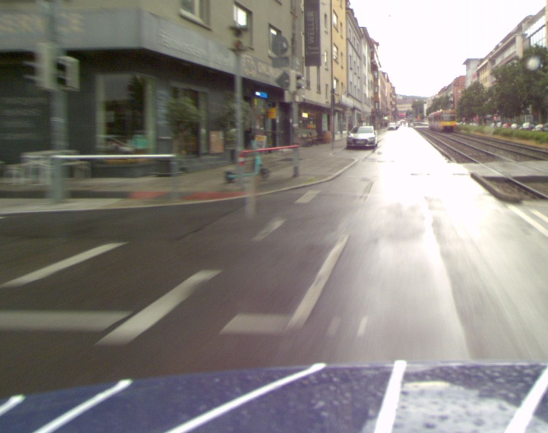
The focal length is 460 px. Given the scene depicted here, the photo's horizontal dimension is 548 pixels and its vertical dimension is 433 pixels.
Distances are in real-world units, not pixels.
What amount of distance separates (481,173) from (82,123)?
440 inches

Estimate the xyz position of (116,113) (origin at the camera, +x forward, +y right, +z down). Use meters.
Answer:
(19.14, -5.57, -4.00)

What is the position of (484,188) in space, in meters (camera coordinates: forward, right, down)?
(9.79, 4.84, -0.54)

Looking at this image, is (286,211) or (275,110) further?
(275,110)

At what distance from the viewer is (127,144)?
14.1 meters

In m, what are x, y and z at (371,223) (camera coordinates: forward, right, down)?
(8.01, 1.74, 0.15)

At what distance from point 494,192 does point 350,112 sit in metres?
41.0

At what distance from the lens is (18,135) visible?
14.6 meters

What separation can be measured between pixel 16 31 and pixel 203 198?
22.6 ft

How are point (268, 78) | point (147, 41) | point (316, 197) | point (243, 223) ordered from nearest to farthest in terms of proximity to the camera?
1. point (243, 223)
2. point (316, 197)
3. point (147, 41)
4. point (268, 78)

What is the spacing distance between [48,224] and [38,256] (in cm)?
202

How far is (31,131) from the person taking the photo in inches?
570

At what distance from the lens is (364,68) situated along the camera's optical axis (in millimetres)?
59864

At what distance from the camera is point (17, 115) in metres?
14.5

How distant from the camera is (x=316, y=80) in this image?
31.7 metres

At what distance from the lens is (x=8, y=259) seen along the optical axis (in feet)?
23.6

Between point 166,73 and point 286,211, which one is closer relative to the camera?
point 286,211

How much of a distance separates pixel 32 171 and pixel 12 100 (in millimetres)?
2045

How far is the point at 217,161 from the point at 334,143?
58.2 ft

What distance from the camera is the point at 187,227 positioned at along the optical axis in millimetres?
8435

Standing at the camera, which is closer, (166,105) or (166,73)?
(166,105)

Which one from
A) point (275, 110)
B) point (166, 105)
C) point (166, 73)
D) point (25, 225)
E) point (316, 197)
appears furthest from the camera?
point (275, 110)

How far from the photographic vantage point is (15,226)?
9.20 m
